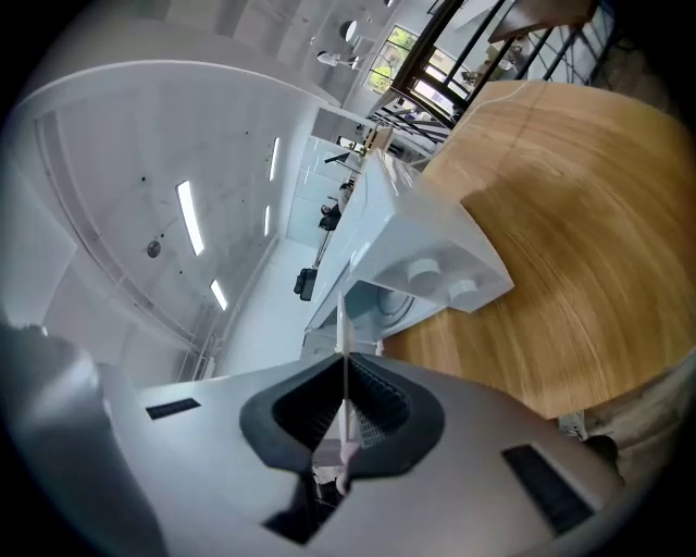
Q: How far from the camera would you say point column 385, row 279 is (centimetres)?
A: 19.2
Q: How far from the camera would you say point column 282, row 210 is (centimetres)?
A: 578.6
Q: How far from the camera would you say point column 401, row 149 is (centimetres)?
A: 289.1
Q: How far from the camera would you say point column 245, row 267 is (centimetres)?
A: 503.7
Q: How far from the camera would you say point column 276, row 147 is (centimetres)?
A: 330.4
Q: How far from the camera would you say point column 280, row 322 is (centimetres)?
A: 501.9
